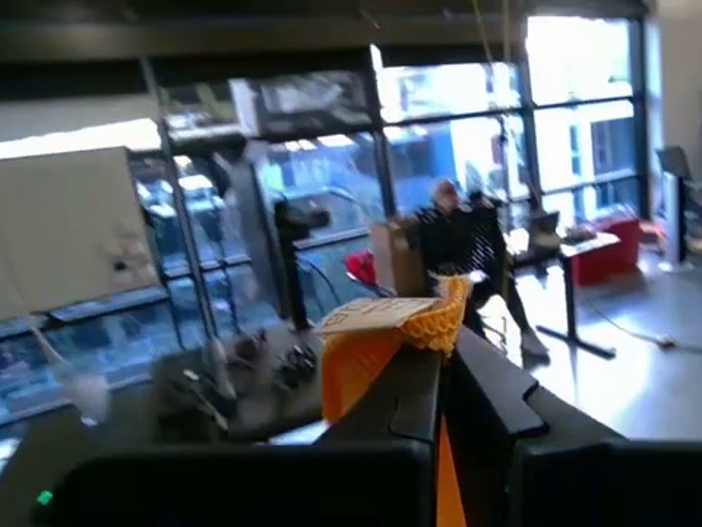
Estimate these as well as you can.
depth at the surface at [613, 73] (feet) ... 14.3
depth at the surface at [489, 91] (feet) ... 12.5
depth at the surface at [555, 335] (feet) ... 11.7
